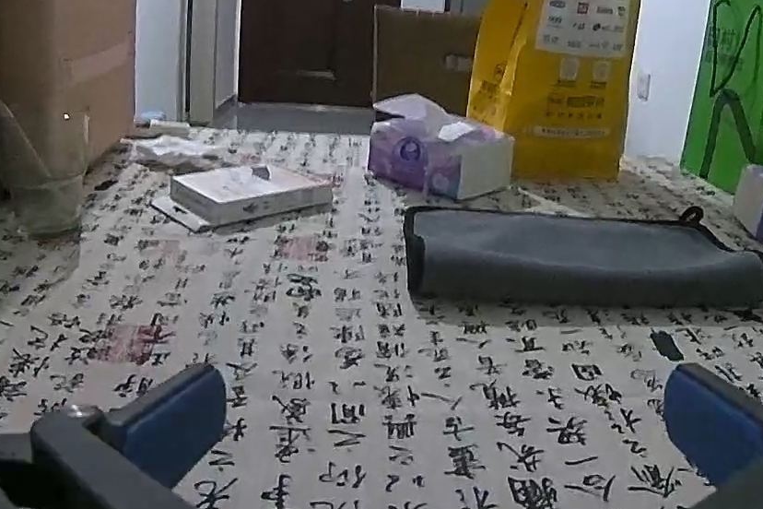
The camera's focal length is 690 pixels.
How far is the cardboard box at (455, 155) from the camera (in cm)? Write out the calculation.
Real span: about 16.0 cm
Opposite edges: (373, 127), (511, 174)
Apparent span = sqrt((511 - 373)^2 + (174 - 127)^2) = 146 px
Distance from the camera = focal length * real span / apparent span = 690 * 16.0 / 146 = 75.6 cm
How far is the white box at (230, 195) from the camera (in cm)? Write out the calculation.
Real span: about 14.2 cm
Opposite edges: (178, 204), (325, 180)
Apparent span = sqrt((325 - 178)^2 + (204 - 180)^2) = 149 px
Distance from the camera = focal length * real span / apparent span = 690 * 14.2 / 149 = 65.8 cm
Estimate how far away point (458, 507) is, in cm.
28.2
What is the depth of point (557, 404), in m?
0.367
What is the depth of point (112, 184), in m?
0.658
